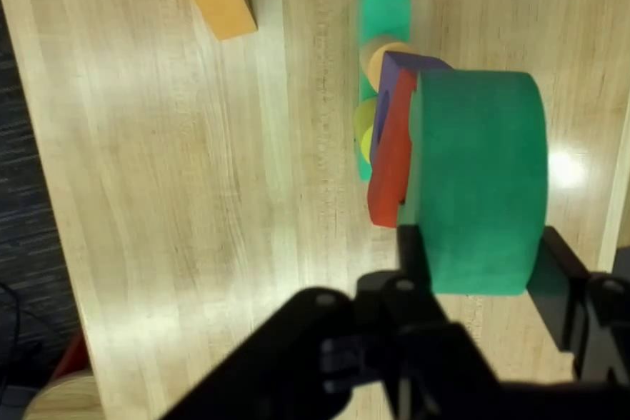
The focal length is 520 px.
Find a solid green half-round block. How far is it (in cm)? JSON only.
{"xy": [481, 168], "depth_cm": 15.7}
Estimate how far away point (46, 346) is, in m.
1.62
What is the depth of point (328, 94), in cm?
51.5
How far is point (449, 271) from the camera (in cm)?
16.3
